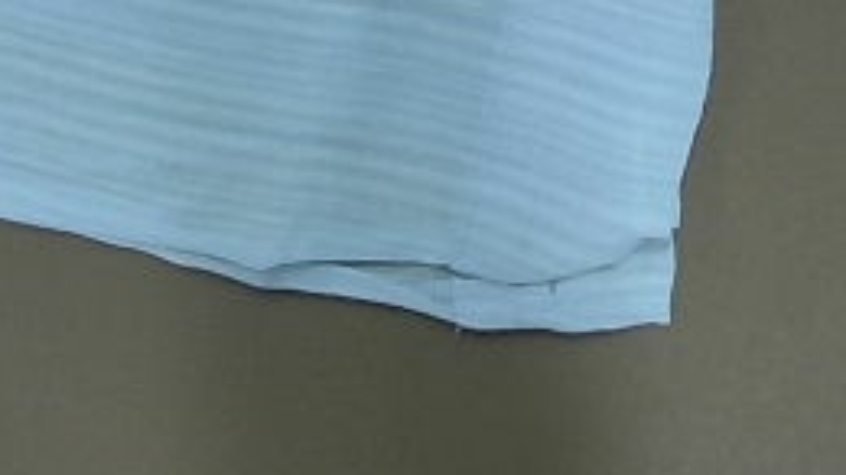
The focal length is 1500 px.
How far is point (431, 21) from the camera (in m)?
0.346
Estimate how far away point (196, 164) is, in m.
0.353
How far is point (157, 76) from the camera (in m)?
0.352
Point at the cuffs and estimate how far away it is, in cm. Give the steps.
Position in the image: (616, 47)
Endpoints: (498, 50), (706, 86)
Size in pixels = √((706 - 498)² + (86 - 50)²) = 211 px
Actual size ≈ 4.8 cm
Distance from the camera = focal length × actual size / size in pixels = 1500 × 4.8 / 211 = 34.1 cm
